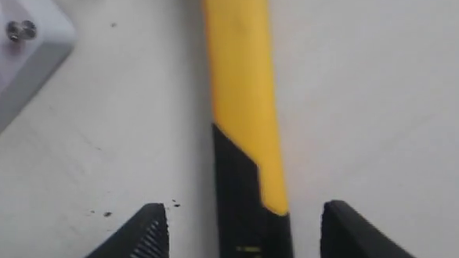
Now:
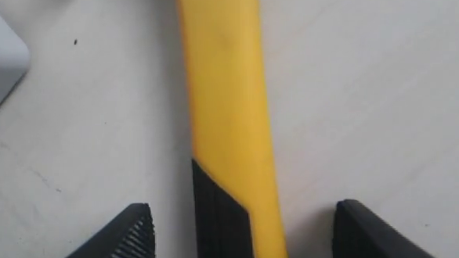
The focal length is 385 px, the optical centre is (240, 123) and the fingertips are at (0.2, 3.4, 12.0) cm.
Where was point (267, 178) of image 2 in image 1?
[273, 141]
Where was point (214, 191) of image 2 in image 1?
[231, 149]
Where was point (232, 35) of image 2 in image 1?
[245, 23]
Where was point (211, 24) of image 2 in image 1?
[229, 13]
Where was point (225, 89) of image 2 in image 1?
[240, 66]
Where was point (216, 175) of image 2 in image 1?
[232, 135]
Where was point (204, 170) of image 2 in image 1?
[222, 131]
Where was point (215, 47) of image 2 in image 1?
[231, 32]
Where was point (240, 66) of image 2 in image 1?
[252, 47]
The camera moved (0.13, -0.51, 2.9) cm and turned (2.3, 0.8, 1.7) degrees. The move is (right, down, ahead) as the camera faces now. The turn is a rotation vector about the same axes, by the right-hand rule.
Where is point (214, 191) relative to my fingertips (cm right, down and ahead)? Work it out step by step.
Same point in image 1: (231, 149)
Lens distortion: small
Corrected for the turn = (231, 149) rotated by (-2.3, -0.8, -1.7) degrees = (227, 165)
Disparity in y = 165 − 191 = -26 px
Pixels from centre = 165 − 123 = 42 px
Depth = (focal length × move down − pixels from centre × move ahead) / disparity = (385 × (-0.51) − 42 × 2.9) / (-26) = (-196.35 − 121.8) / (-26) = -318.15 / (-26) = 12.2 cm
Right of the camera = (x − centre x) × depth / focal length = (214 − 240) × 12.2 / 385 = -0.8 cm
Down from the camera = (y − centre y) × depth / focal length = (191 − 123) × 12.2 / 385 = 2.2 cm
Offset = (right, down, depth) − fingertips = (-0.8, 2.2, 12.2) − (0.2, 3.4, 12.0) = (-1.0, -1.2, 0.2) cm
Is that point where the fingertips would close? maybe
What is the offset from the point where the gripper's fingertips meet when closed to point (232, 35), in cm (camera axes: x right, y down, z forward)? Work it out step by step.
Same point in image 1: (245, 23)
Lens distortion: small
Corrected for the turn = (245, 23) rotated by (-2.3, -0.8, -1.7) degrees = (237, 39)
Disparity in x = 237 − 232 = 5 px, too small to triangulate
Depth by eye ≈ 11.0 cm
Right of the camera = (x − centre x) × depth / focal length = (232 − 240) × 11.0 / 385 = -0.2 cm
Down from the camera = (y − centre y) × depth / focal length = (35 − 123) × 11.0 / 385 = -2.5 cm
Offset = (right, down, depth) − fingertips = (-0.2, -2.5, 11.0) − (0.2, 3.4, 12.0) = (-0.4, -5.9, -1.0) cm
Is that point where the fingertips would close? no
